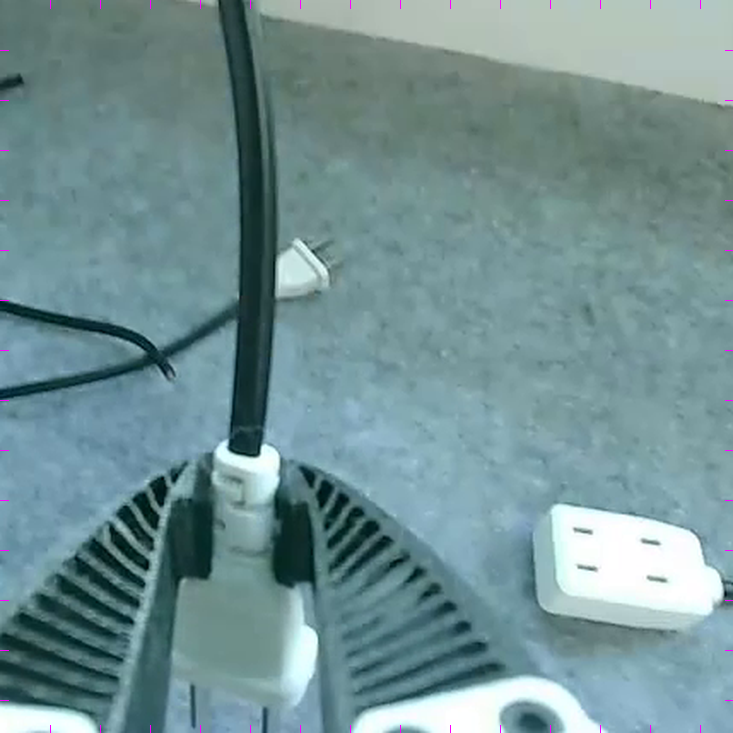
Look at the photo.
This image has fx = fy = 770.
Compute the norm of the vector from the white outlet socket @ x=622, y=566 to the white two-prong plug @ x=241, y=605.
15.5 centimetres
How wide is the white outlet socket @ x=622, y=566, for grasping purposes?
3.3 centimetres
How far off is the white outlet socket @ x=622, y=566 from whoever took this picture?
23.5 centimetres
